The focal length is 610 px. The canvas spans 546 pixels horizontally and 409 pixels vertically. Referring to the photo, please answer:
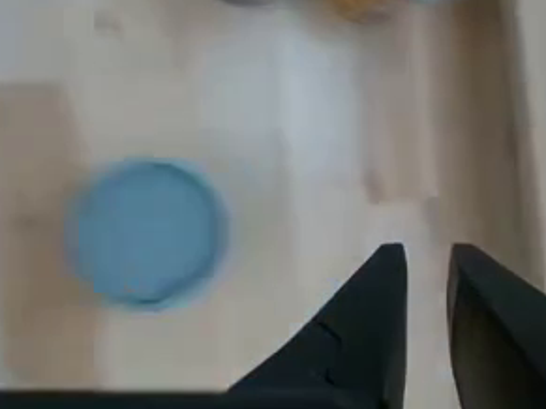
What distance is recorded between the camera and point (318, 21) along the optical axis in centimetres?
31.7

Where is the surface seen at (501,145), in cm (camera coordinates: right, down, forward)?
(13.1, -3.4, 33.0)

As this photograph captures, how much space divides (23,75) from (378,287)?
0.24 m

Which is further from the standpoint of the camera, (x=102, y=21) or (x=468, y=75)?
(x=468, y=75)

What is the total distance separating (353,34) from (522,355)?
28.2 cm

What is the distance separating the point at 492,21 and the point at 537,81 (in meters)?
0.04

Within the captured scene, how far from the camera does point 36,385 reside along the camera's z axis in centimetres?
28.2

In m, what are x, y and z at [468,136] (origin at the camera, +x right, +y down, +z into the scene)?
(0.117, -0.041, 0.346)

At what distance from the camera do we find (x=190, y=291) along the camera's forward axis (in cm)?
27.2

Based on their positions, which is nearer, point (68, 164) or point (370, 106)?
point (68, 164)

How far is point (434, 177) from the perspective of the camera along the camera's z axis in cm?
33.9

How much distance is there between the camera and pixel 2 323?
10.93 inches

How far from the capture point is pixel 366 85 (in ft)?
1.07

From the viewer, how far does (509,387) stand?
0.07 m

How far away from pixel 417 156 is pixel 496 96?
56 millimetres

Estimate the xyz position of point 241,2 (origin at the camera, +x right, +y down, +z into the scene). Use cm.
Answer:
(-1.5, -10.1, 30.4)

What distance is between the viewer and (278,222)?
31.2 centimetres

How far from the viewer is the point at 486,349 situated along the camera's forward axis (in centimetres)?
7.9

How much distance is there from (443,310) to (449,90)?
0.13m

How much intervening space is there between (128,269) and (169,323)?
0.04 meters

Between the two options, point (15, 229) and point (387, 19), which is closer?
point (15, 229)
